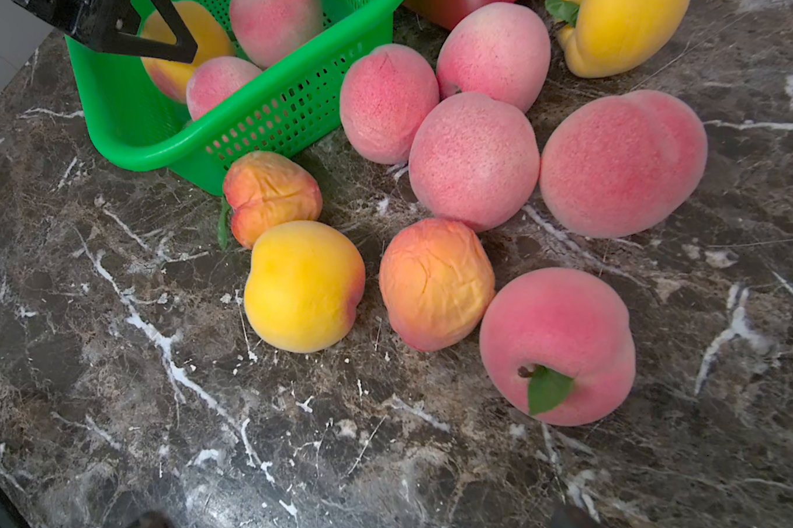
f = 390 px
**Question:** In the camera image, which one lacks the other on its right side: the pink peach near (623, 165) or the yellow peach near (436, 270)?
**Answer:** the pink peach

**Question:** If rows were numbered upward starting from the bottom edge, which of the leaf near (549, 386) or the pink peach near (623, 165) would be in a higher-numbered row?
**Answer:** the pink peach

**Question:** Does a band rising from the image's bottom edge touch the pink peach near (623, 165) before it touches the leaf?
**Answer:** no

